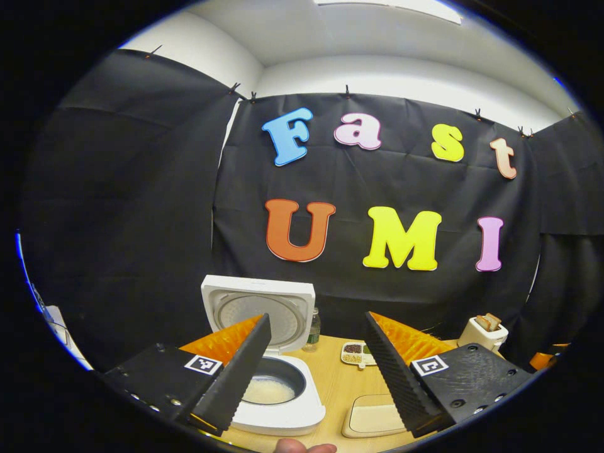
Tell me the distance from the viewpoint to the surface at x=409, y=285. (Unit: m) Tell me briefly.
From the viewpoint of this photo, the surface at x=409, y=285 is 0.724 m away.

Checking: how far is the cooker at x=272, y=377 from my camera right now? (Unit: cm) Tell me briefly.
Relative to the camera, the cooker at x=272, y=377 sits at a depth of 36.4 cm.

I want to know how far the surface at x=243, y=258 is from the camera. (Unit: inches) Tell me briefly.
Seen from the camera, the surface at x=243, y=258 lies at a depth of 35.9 in.

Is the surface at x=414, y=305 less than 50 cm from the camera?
Nope

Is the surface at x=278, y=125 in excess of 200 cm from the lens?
Nope

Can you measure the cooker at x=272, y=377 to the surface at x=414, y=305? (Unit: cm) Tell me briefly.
The straight-line distance between the cooker at x=272, y=377 and the surface at x=414, y=305 is 66.8 cm.

